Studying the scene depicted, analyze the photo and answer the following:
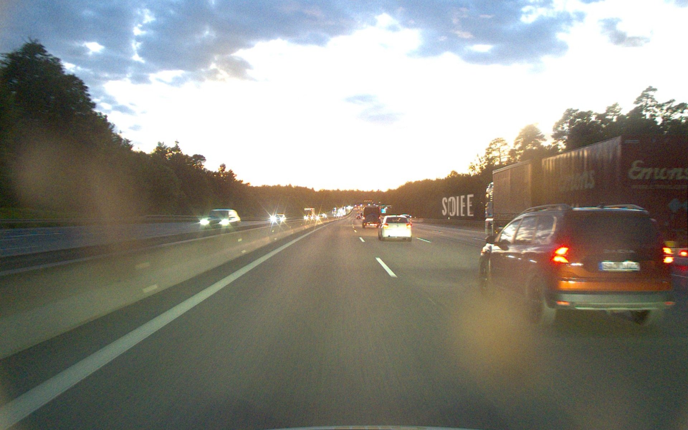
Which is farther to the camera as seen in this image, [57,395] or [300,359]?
[300,359]

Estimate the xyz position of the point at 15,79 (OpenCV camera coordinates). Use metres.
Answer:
(-38.42, -14.47, 66.63)

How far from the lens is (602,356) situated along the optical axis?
6.48 metres

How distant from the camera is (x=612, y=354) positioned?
651 centimetres

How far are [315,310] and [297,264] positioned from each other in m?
8.50

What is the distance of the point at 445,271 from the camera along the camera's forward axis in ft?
53.4

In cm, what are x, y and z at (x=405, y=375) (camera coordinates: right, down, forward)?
(55, 153, 564)

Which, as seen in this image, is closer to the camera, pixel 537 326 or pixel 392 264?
pixel 537 326

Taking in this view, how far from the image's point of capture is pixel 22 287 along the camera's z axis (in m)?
6.56

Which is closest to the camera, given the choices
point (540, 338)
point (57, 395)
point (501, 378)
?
point (57, 395)

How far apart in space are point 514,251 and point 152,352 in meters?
5.87

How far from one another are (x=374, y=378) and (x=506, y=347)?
209cm

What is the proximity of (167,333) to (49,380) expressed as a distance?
2.19 metres

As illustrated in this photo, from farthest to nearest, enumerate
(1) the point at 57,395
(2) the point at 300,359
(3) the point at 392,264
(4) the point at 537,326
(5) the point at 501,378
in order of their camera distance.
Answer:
(3) the point at 392,264
(4) the point at 537,326
(2) the point at 300,359
(5) the point at 501,378
(1) the point at 57,395

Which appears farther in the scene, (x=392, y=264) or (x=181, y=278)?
(x=392, y=264)

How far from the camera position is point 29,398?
4807mm

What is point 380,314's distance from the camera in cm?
902

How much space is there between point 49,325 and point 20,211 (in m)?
59.7

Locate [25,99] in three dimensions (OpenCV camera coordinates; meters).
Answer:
(-36.67, -12.02, 65.43)

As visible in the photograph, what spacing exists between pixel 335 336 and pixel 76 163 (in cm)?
7320

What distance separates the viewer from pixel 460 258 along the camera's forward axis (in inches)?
827

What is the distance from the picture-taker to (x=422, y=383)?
17.5 ft

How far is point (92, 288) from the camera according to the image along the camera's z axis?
8.35m
